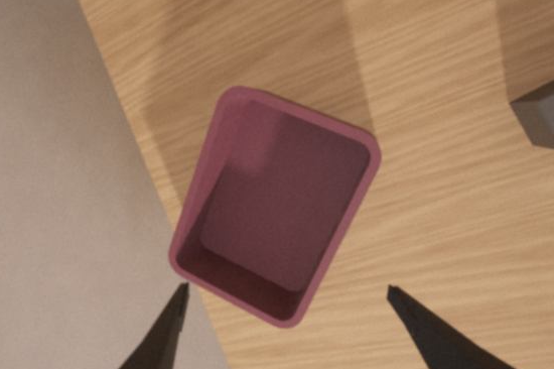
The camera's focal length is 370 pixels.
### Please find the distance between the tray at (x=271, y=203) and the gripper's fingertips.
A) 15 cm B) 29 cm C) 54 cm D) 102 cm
A)

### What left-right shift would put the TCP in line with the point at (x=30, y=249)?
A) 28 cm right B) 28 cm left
B)

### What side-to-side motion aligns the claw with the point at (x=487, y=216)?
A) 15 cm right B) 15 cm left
A)

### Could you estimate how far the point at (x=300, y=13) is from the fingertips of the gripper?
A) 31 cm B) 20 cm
B)

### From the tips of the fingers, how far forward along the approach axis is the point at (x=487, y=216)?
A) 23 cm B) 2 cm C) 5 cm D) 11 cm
D)

